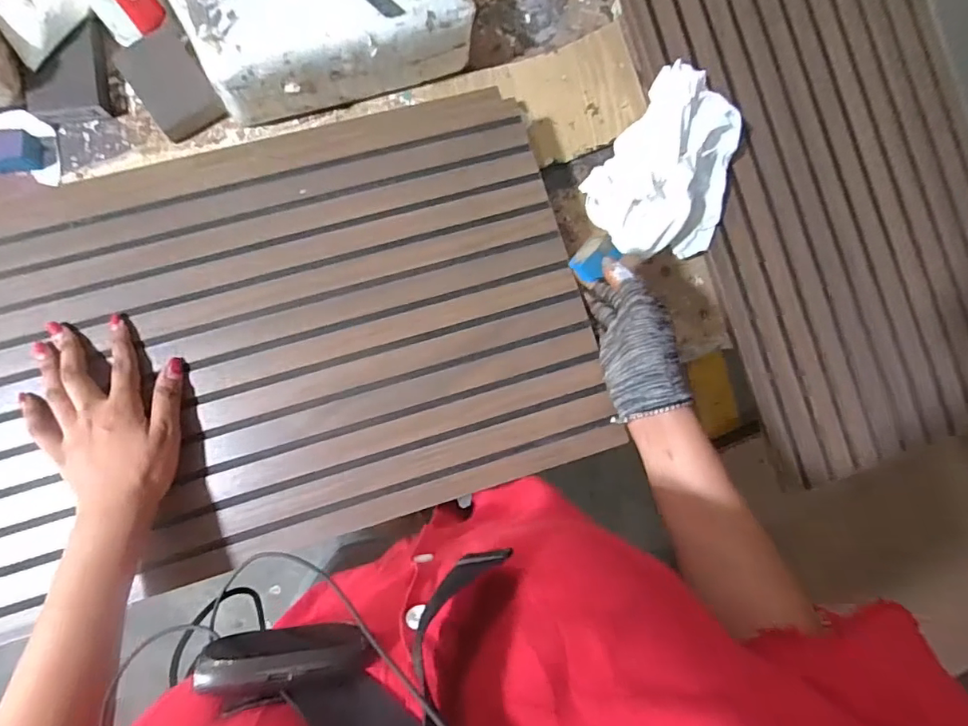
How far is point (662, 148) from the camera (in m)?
0.510
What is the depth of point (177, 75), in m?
0.537
